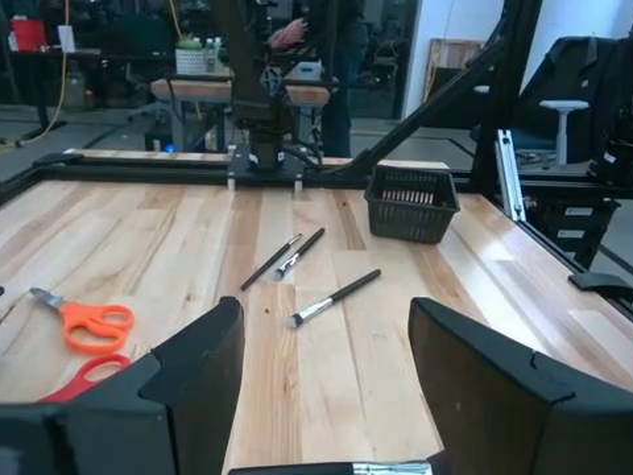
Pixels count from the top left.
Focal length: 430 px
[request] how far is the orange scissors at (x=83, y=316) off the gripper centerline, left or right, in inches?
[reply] left by 7.7
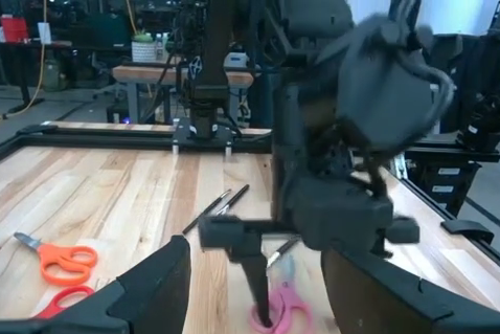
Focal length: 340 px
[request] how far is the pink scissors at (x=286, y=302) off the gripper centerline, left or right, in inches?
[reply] right by 1.7
